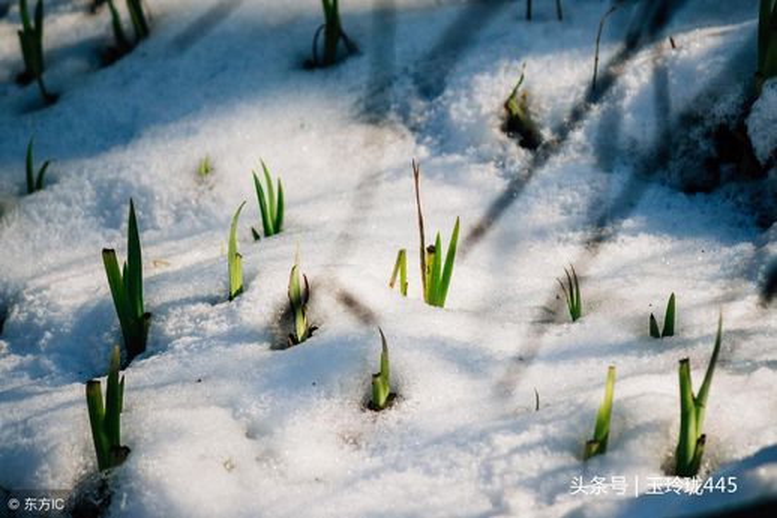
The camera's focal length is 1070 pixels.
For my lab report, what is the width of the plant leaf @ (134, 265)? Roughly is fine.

10 millimeters

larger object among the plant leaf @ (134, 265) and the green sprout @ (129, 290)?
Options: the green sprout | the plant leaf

the green sprout

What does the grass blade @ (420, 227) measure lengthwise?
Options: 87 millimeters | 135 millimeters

87 millimeters

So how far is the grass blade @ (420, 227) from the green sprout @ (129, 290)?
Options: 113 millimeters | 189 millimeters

189 millimeters

